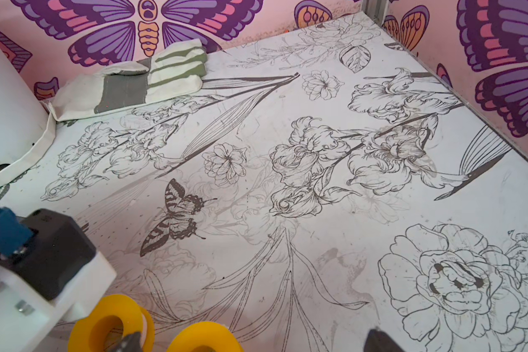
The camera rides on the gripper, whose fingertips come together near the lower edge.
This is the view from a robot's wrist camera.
How far forward must the end effector still travel before its fingertips draw even with the sealing tape at pixel (116, 311)? Use centimeters. Answer in a sentence.
=> The sealing tape at pixel (116, 311) lies ahead of the gripper tips, along the gripper axis, by 9.9cm.
Tell me the sideways distance I'd have to cover to line up with the yellow spool at pixel (206, 335). Use centimeters. Answer in a sentence.
=> Laterally, the yellow spool at pixel (206, 335) lies away from the gripper tips by 3.6cm left.
Whether the sealing tape at pixel (116, 311) is to the gripper's right.
=> No
